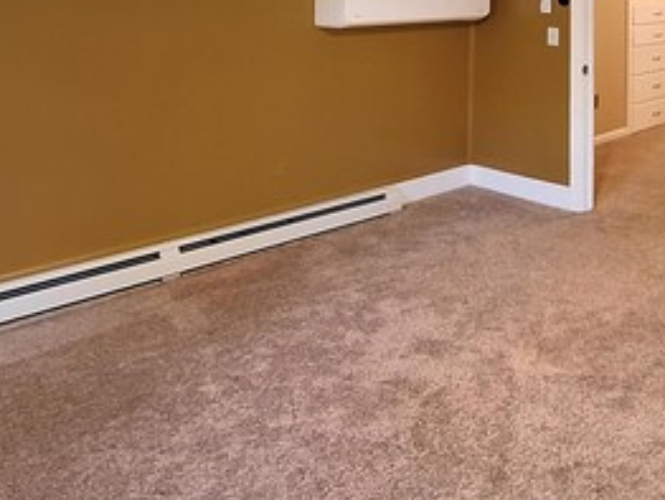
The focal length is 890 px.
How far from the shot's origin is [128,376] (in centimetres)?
358

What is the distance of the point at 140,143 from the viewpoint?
4.62 meters

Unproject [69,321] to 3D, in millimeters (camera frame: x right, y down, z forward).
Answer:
(-1101, 310, 4217)

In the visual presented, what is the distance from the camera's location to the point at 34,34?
13.7 feet

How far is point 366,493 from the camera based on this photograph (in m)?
2.60

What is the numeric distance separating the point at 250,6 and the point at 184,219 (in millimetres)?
1173

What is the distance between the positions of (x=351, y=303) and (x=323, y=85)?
166 cm

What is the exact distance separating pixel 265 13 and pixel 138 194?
119cm

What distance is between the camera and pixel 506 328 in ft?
12.2

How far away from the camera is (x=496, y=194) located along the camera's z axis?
5.97 meters

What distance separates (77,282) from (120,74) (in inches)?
39.0

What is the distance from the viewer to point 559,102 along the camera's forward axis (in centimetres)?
540

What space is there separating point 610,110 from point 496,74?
6.70 ft

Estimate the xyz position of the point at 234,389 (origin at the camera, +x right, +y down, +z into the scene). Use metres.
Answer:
(-0.33, 0.51, 3.38)

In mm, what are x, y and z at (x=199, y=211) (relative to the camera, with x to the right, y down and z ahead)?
(-658, -199, 4912)

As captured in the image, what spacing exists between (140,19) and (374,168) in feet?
5.63

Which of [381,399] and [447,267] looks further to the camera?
[447,267]

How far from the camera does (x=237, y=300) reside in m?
4.31

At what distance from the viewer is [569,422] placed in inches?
114
